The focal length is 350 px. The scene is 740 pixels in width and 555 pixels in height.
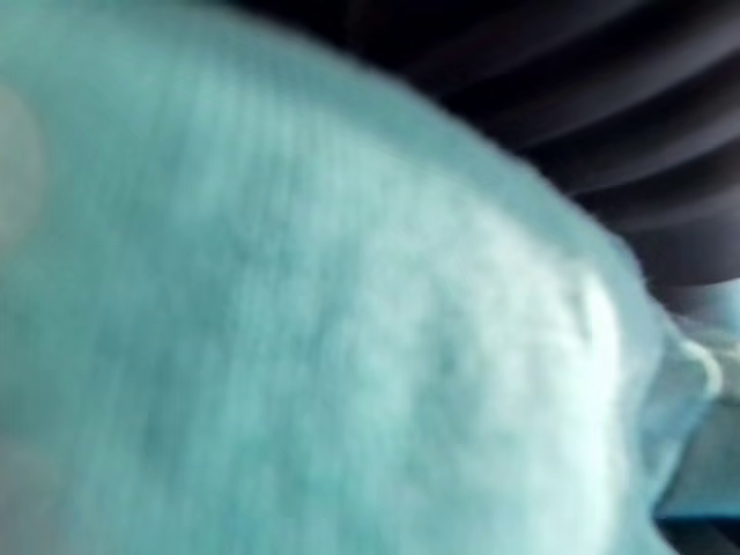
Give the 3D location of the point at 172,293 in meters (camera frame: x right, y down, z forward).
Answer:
(-0.023, 0.001, 0.039)

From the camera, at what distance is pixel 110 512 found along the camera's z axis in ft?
0.106

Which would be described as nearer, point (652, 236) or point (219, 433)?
point (219, 433)

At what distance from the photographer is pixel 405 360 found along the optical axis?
0.143 ft

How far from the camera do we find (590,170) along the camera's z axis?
0.201 feet

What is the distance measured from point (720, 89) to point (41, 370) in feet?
0.366

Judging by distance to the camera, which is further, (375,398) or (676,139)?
(676,139)

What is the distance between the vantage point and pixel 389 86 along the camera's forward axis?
49mm

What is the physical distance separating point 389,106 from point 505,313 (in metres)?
0.033

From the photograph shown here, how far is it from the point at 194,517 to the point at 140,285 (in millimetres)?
24

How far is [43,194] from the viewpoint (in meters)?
0.040

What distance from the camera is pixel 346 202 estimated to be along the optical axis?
4.6cm

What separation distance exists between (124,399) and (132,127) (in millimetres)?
31

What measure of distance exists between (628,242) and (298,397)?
3.03 inches

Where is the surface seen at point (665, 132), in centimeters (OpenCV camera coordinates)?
(5.0, -2.7, 6.1)

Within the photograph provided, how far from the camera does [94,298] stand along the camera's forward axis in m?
0.037

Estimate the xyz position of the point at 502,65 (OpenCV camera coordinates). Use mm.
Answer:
(18, -32, 51)

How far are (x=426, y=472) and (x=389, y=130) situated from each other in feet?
0.144

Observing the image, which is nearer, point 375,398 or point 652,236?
point 375,398

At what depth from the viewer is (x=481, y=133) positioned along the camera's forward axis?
0.226 ft

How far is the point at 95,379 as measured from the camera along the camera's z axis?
0.115 ft
